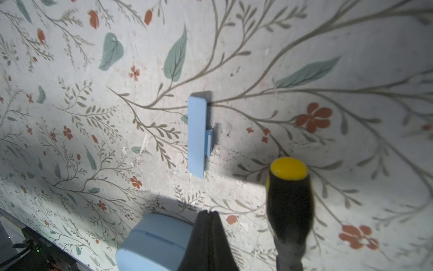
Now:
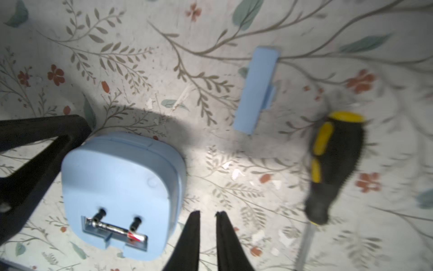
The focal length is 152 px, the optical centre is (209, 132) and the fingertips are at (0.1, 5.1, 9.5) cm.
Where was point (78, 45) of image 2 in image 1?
[73, 111]
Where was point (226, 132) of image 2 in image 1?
[185, 174]
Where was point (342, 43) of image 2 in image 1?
[277, 77]
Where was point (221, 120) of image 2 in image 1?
[178, 163]
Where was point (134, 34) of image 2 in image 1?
[101, 98]
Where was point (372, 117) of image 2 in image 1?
[341, 159]
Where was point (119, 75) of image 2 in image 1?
[100, 130]
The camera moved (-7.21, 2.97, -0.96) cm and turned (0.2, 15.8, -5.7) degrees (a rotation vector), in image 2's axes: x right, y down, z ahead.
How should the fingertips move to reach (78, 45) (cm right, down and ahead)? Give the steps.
Match in image 1: (73, 111)
Lens distortion: small
Corrected for the turn = (73, 111) rotated by (-0.2, -15.8, 5.7) degrees = (-26, 82)
Disparity in x = -26 − 78 = -104 px
Pixels from centre = -26 − 209 = -235 px
Depth = (focal length × move right − pixels from centre × move ahead) / disparity = (152 × (-7.21) − (-235) × (-0.96)) / (-104) = (-1095.92 − 225.6) / (-104) = -1321.52 / (-104) = 12.7 cm
Right of the camera ≈ -11.0 cm
Down from the camera ≈ -6.8 cm
Offset = (right, down, depth) − fingertips = (-11.0, -6.8, 12.7) − (0.1, 5.1, 9.5) = (-11.1, -11.9, 3.2) cm
Would the fingertips close on that exact spot? no
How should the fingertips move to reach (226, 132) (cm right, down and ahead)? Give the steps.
Match in image 1: (185, 174)
Lens distortion: small
Corrected for the turn = (185, 174) rotated by (-0.2, -15.8, 5.7) degrees = (134, 173)
Disparity in x = 134 − 226 = -92 px
Pixels from centre = 134 − 209 = -75 px
Depth = (focal length × move right − pixels from centre × move ahead) / disparity = (152 × (-7.21) − (-75) × (-0.96)) / (-92) = (-1095.92 − 72) / (-92) = -1167.92 / (-92) = 12.7 cm
Right of the camera = (x − centre x) × depth / focal length = (226 − 209) × 12.7 / 152 = 1.4 cm
Down from the camera = (y − centre y) × depth / focal length = (132 − 132) × 12.7 / 152 = 0.0 cm
Offset = (right, down, depth) − fingertips = (1.4, 0.0, 12.7) − (0.1, 5.1, 9.5) = (1.3, -5.1, 3.2) cm
Would the fingertips close on that exact spot? no
